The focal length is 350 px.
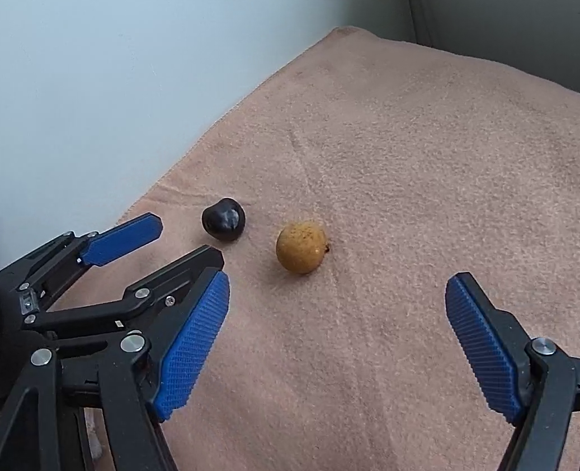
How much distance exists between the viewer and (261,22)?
25.7 centimetres

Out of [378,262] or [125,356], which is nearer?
[125,356]

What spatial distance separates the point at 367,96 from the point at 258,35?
114mm

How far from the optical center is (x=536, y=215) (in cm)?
14.7

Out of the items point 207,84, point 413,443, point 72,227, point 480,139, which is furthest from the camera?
point 207,84

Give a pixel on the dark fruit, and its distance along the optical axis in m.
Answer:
(224, 218), 0.214 m

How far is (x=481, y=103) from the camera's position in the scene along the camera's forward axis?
7.69 inches

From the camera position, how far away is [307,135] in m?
0.24

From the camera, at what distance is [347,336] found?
163 millimetres

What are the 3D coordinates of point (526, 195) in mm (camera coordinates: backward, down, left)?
(-155, -18, -128)

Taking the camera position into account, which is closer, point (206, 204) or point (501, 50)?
point (206, 204)

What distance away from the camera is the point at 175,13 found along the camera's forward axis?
8.18 inches

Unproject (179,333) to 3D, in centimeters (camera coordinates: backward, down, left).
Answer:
(-8.6, 2.7, 3.0)

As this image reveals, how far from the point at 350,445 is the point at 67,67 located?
0.27 metres

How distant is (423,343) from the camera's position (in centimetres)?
14.6

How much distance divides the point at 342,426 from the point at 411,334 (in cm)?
5.5

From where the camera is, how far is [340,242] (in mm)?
191

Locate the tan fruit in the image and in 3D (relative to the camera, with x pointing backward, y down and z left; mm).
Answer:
(300,246), at (-177, 5, -5)

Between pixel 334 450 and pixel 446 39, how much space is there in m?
0.46
